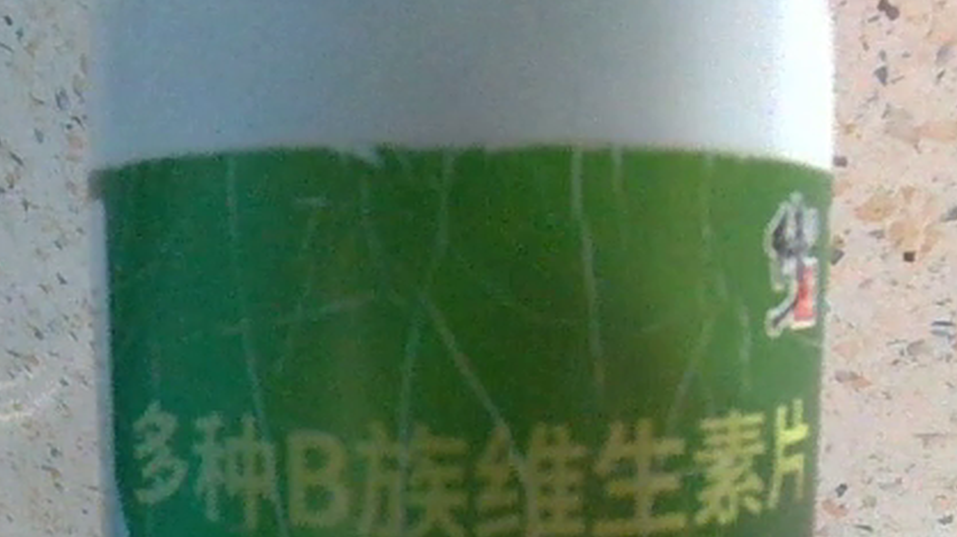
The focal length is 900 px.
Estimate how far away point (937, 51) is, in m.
0.096
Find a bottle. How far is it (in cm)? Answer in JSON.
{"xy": [462, 113], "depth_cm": 4.5}
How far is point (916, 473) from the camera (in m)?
0.127
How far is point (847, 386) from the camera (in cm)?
12.4
